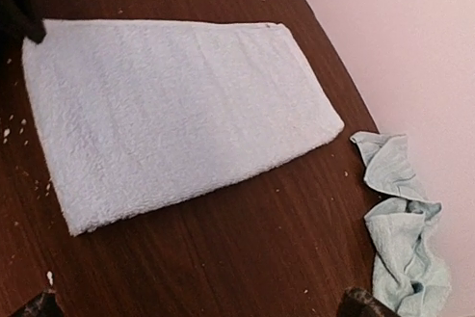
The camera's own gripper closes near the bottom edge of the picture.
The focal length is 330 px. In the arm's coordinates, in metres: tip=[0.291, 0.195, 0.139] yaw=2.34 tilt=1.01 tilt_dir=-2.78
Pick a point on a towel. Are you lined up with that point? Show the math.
Towel: pixel (158, 113)
Spot straight below the gripper: (96, 301)
Offset right in the image ≈ 0.034 m
Offset up in the image ≈ 0.148 m
Image right, in the arm's axes = (cos(yaw), sin(yaw)) = (cos(2.34), sin(2.34)) = (-0.696, 0.718)
Image up, in the arm's axes = (-sin(yaw), cos(yaw)) = (-0.718, -0.696)
Move = offset right * image right + offset up * image up = 0.034 * (-0.696, 0.718) + 0.148 * (-0.718, -0.696) = (-0.130, -0.079) m
New position = tip + move = (0.291, 0.195) + (-0.130, -0.079) = (0.161, 0.116) m
Length of the move = sqrt((-0.130)^2 + (-0.079)^2) = 0.152 m
Lined up (within 0.02 m)? 0.152 >= 0.02, so no
